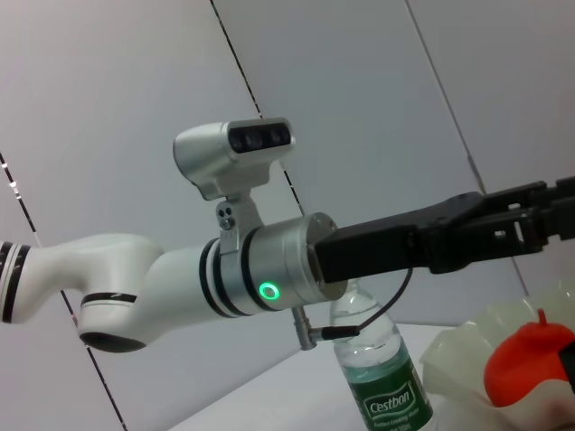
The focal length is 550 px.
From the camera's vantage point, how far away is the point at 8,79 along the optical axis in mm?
816

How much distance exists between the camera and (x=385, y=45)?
65.4 cm

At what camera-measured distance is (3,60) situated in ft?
2.679

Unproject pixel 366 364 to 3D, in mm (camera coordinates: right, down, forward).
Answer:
(66, 125, 459)

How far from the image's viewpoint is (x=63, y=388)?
79.7 cm

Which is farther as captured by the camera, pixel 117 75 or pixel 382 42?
pixel 117 75

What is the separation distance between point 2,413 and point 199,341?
0.935 ft

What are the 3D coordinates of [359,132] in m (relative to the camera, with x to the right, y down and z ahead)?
(0.099, -0.115, 0.754)

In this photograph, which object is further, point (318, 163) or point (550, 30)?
point (318, 163)

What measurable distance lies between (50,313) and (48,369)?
0.079 metres

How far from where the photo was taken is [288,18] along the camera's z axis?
79.3cm

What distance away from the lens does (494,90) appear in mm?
551

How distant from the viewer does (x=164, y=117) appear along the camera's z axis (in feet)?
2.943

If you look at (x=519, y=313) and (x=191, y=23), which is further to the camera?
(x=191, y=23)

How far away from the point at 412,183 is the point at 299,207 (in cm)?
30.3

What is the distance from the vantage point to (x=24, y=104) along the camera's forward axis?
0.821 m

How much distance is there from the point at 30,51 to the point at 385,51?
0.533 m
